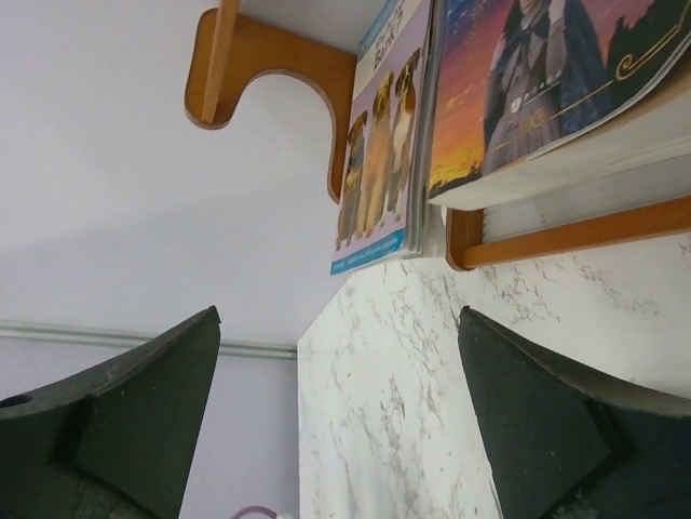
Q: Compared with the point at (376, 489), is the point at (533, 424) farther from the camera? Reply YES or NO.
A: NO.
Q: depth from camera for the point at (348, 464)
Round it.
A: 67 cm.
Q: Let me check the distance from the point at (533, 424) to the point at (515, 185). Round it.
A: 10 cm.
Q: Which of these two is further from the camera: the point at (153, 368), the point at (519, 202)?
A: The point at (519, 202).
